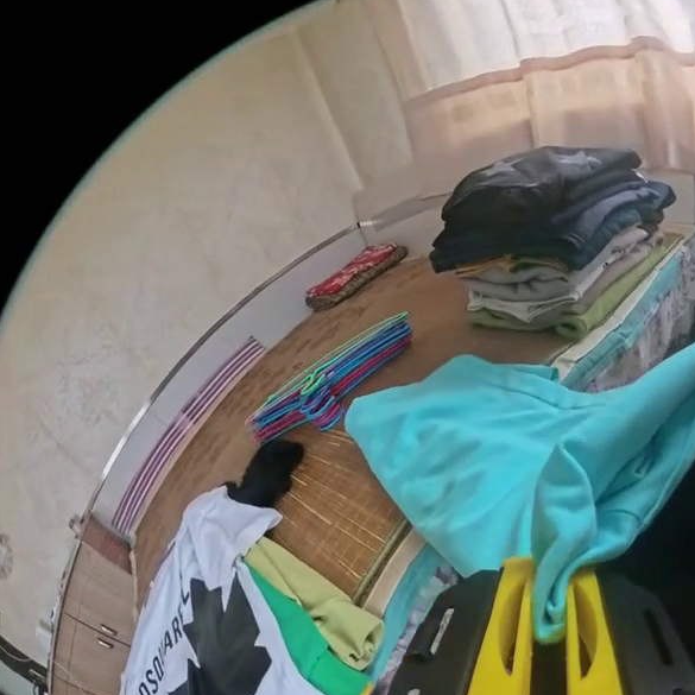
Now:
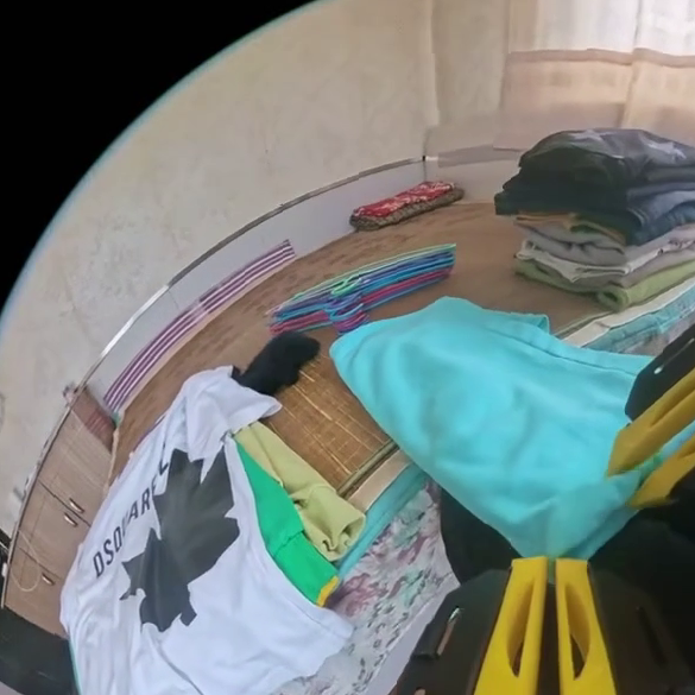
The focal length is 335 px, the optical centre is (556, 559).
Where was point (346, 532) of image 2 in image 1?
[369, 640]
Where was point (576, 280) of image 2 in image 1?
[531, 320]
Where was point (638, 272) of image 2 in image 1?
[589, 294]
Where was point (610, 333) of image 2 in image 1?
[576, 366]
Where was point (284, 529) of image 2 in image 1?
[311, 649]
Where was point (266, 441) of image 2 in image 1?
[276, 557]
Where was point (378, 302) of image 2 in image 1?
[348, 388]
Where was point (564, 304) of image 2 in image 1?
[527, 346]
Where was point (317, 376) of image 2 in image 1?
[308, 478]
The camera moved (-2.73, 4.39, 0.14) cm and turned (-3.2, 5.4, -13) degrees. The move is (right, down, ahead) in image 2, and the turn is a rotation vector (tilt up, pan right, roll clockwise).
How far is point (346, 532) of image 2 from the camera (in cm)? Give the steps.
In image 1: (369, 640)
Lens distortion: too large to triangulate
Depth ~ 30.0 cm
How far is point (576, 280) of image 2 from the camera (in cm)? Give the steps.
In image 1: (531, 320)
Lens distortion: too large to triangulate
Depth ~ 51.2 cm
